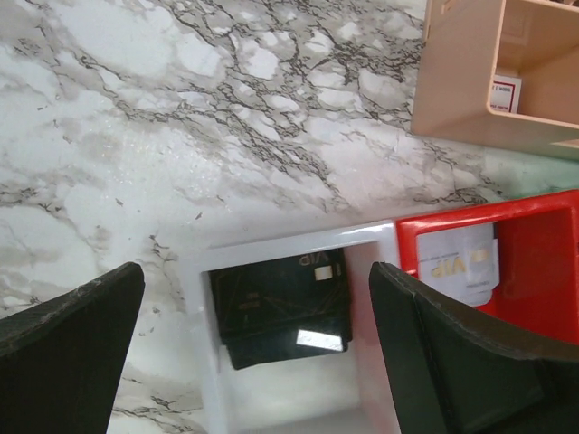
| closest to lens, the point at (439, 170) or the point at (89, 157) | the point at (89, 157) |
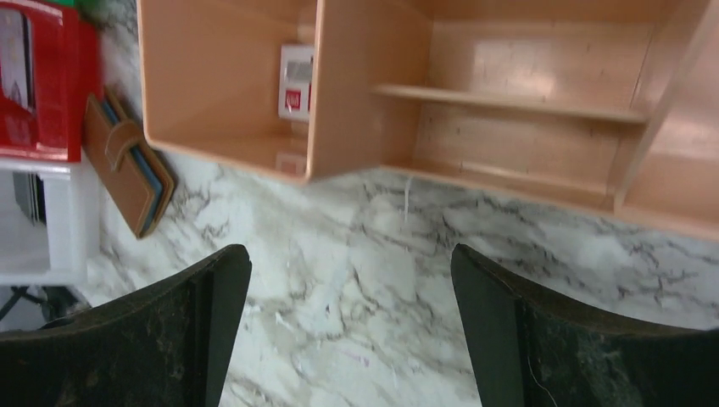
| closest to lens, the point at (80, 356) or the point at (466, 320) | the point at (80, 356) |
